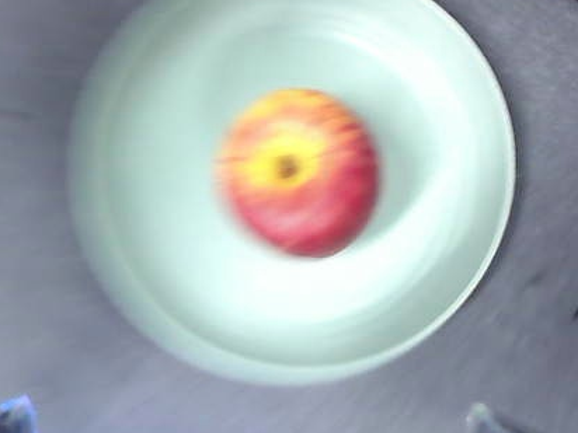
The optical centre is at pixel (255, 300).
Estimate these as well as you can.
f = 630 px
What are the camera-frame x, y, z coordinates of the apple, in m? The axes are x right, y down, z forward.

(0.017, -0.054, 0.246)

